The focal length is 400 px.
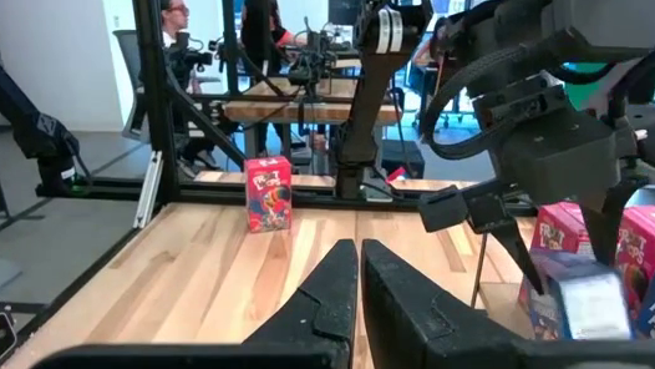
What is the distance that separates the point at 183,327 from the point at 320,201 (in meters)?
0.377

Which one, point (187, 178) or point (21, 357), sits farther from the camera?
point (187, 178)

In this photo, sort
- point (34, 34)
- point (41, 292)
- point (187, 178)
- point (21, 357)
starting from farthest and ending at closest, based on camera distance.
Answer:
point (34, 34), point (187, 178), point (41, 292), point (21, 357)

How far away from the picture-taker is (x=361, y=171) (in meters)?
0.784

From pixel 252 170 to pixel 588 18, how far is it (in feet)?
1.729

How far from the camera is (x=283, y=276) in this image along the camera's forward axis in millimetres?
579

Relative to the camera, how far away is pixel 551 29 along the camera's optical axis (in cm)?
20.3

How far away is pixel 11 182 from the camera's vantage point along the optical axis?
2.756 meters

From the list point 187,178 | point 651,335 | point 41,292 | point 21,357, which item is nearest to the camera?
point 651,335

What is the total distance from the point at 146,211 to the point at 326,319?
0.737 m

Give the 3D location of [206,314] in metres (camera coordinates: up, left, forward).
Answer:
(-0.162, 0.151, 0.499)

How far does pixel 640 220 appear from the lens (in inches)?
15.11

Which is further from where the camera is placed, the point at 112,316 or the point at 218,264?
the point at 218,264

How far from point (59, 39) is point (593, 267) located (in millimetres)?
4447

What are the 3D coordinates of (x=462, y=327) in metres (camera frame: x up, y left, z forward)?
(-0.022, -0.021, 0.061)

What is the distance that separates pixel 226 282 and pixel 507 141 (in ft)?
1.410

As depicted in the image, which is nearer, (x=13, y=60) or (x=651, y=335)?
(x=651, y=335)

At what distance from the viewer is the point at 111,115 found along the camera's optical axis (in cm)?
383.6

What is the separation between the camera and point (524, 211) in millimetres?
769

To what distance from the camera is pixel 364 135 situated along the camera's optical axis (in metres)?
0.706

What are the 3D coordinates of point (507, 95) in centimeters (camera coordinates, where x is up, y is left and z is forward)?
(5.9, -11.8, 26.6)

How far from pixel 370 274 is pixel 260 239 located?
605 millimetres

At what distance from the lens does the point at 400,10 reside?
1.654 feet
